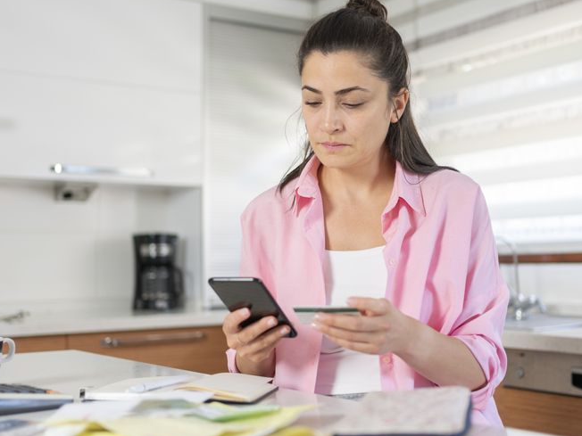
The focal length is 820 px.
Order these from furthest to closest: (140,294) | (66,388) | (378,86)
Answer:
(140,294)
(378,86)
(66,388)

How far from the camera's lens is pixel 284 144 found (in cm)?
394

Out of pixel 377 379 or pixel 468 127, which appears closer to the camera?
pixel 377 379

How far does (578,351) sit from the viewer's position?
7.07 ft

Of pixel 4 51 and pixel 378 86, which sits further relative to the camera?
pixel 4 51

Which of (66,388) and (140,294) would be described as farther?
(140,294)

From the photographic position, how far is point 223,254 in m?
3.65

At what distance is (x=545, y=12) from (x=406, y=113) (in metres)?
1.44

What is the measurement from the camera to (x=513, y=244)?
9.90 feet

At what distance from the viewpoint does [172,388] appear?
121cm

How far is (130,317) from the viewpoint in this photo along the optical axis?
10.1 feet

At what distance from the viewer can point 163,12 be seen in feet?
11.5

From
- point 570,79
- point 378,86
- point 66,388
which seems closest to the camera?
point 66,388

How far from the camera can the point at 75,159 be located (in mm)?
3277

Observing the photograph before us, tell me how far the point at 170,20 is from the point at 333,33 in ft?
6.63

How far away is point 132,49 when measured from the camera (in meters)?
3.42

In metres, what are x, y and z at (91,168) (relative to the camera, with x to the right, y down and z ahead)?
(-0.79, -0.20, 3.29)

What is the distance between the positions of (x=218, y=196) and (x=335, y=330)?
258 cm

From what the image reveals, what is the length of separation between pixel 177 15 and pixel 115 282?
1.21 m

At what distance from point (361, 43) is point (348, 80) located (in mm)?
90

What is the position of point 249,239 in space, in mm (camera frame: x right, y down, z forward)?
(-87, 45, 1727)

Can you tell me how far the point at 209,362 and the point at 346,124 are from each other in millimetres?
1835

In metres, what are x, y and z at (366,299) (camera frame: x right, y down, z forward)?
(0.10, 0.11, 1.11)
